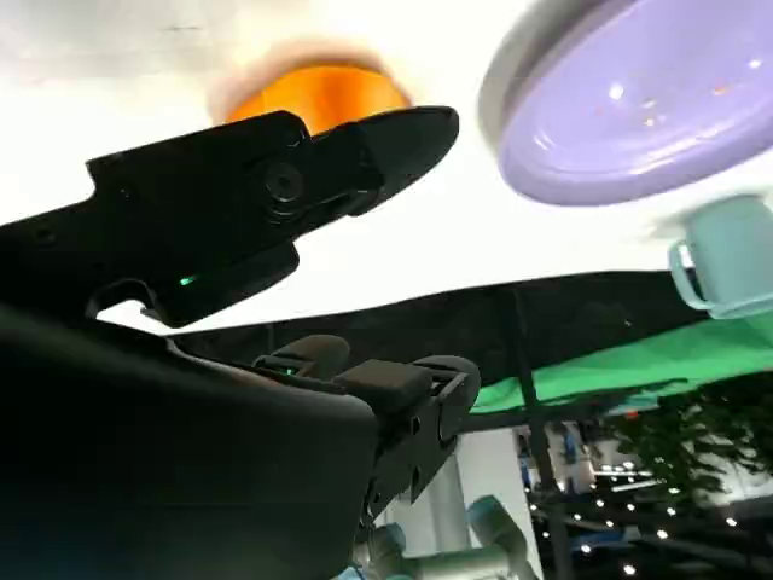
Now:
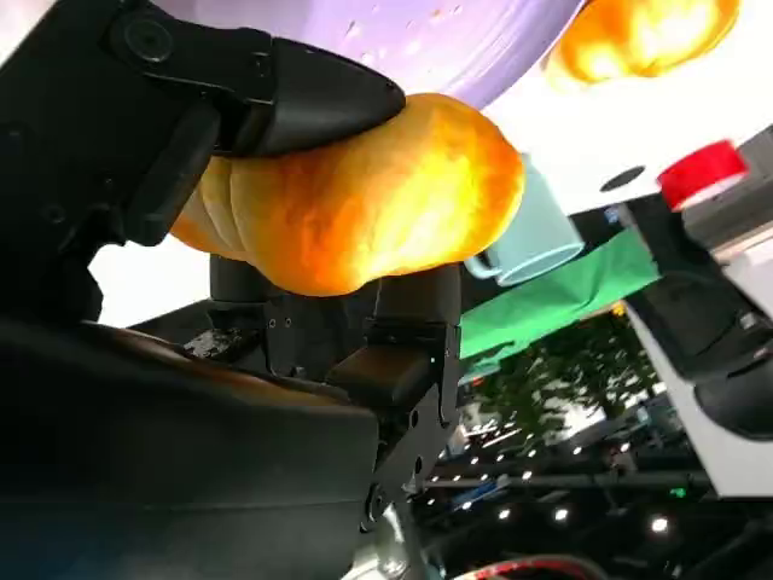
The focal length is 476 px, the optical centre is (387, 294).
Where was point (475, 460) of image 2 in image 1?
[600, 503]
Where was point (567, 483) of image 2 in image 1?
[712, 556]
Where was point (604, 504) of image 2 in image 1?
out of view
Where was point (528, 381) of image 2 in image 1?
[679, 428]
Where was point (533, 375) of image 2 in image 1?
[687, 422]
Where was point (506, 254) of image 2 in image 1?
[722, 290]
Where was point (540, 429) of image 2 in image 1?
[689, 485]
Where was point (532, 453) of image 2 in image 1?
[672, 510]
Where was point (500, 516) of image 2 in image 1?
[626, 572]
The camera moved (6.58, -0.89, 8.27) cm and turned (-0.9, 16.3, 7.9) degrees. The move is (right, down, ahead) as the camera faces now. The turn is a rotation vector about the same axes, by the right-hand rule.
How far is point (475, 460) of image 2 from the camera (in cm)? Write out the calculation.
In image 1: (600, 503)
Lens distortion: small
Corrected for the turn = (600, 503) rotated by (0.9, -16.3, -7.9) degrees = (475, 457)
Parallax in y = 457 - 460 = -3 px, too small to triangulate
Estimated depth ~ 530.7 cm
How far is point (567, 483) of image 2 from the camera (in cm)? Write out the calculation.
In image 1: (712, 556)
Lens distortion: small
Corrected for the turn = (712, 556) rotated by (0.9, -16.3, -7.9) degrees = (567, 479)
Parallax in y = 479 - 483 = -4 px, too small to triangulate
Estimated depth ~ 490.9 cm
